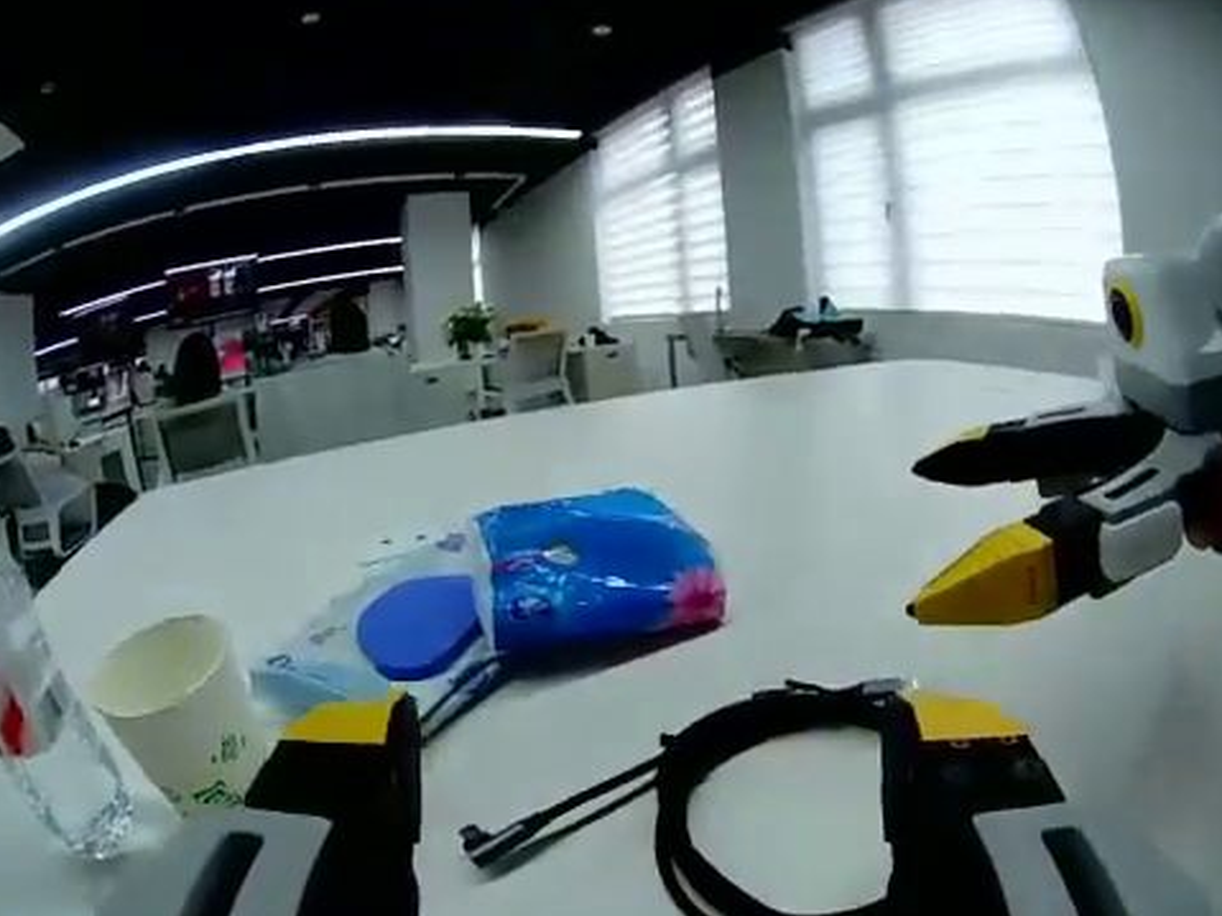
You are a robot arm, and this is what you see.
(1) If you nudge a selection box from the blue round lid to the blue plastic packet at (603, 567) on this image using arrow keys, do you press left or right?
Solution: Right
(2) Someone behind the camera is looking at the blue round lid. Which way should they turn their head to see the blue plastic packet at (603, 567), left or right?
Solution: Right
